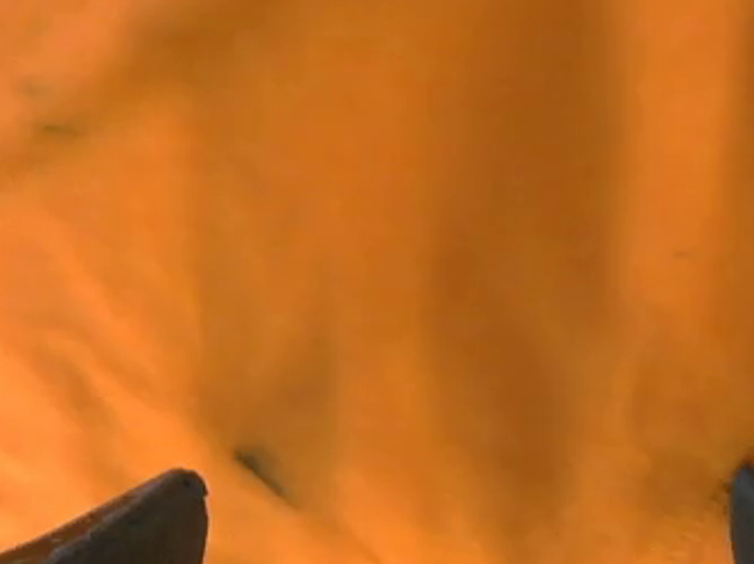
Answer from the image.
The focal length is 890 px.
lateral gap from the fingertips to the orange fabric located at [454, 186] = 1 millimeter to the left
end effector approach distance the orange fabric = 24 millimeters
